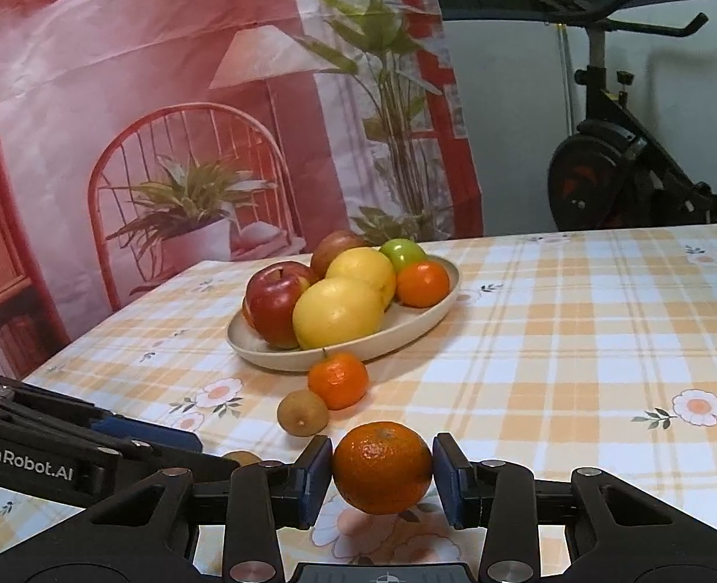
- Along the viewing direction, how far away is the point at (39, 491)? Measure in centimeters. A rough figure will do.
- 9 cm.
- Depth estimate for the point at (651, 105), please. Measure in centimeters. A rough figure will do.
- 114 cm.
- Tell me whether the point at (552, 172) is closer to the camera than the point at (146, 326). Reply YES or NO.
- NO.
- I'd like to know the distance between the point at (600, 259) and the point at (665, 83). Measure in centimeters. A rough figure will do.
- 123 cm.
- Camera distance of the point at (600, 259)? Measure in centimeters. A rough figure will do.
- 36 cm.
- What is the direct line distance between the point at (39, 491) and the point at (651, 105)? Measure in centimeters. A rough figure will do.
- 165 cm.
